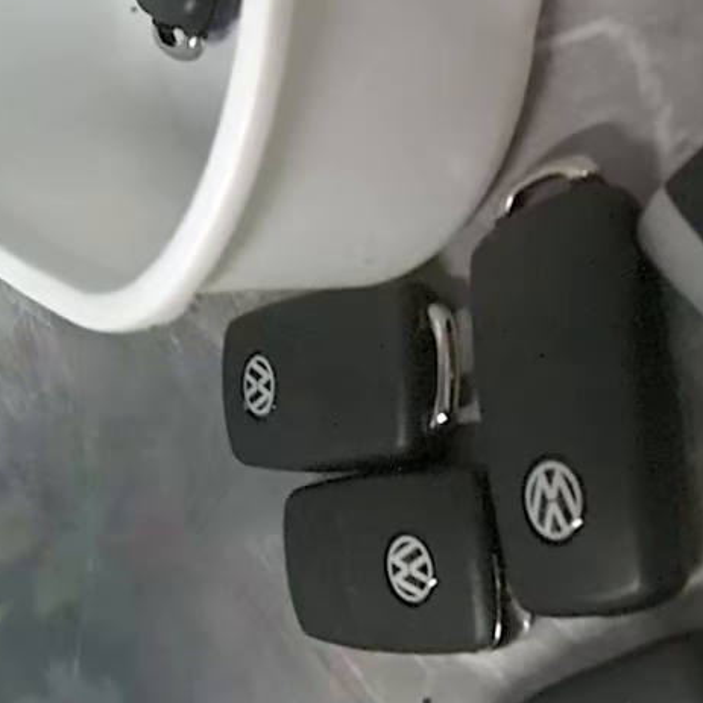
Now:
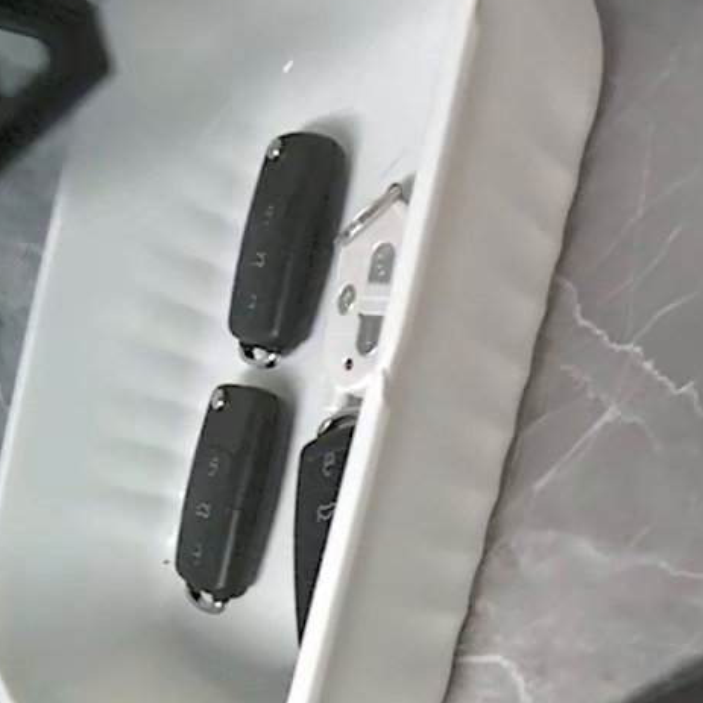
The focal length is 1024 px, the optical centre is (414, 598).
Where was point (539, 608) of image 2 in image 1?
out of view
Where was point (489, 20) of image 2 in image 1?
out of view
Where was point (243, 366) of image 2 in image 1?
out of view
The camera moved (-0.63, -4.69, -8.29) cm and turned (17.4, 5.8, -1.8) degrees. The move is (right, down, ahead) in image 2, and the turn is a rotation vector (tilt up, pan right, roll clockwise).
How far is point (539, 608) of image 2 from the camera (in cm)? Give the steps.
In image 1: out of view, so can't triangulate
Depth ≈ 26.3 cm
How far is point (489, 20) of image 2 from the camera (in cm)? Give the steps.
In image 1: out of view, so can't triangulate
Depth ≈ 20.8 cm
